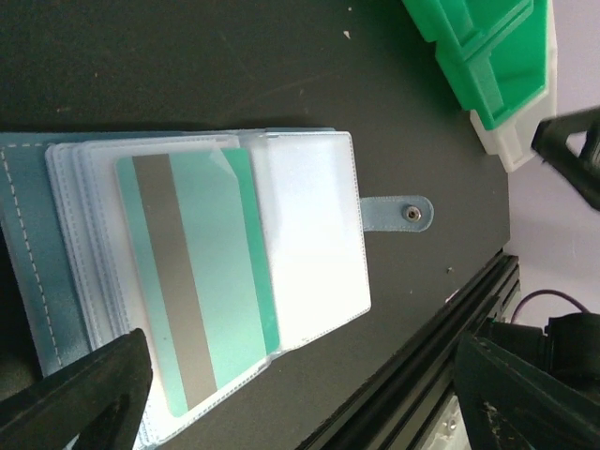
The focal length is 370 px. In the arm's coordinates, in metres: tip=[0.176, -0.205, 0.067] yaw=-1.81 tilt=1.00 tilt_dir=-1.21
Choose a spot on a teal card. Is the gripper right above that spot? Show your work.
Teal card: pixel (190, 205)
Going straight down, the gripper lands at: (193, 329)
Gap right in the image ≈ -0.002 m
Gap up in the image ≈ 0.043 m
Image right, in the arm's axes = (cos(yaw), sin(yaw)) = (cos(-1.81), sin(-1.81)) = (-0.237, -0.972)
Image up, in the arm's axes = (-sin(yaw), cos(yaw)) = (0.972, -0.237)
Move = gap right · image right + gap up · image up = -0.002 · (-0.237, -0.972) + 0.043 · (0.972, -0.237) = (0.042, -0.008) m
New position = tip + move = (0.176, -0.205) + (0.042, -0.008) = (0.218, -0.213) m
Length of the move = √(0.042² + (-0.008)²) = 0.043 m
Lined up (within 0.02 m)? 0.043 ≥ 0.02, so no
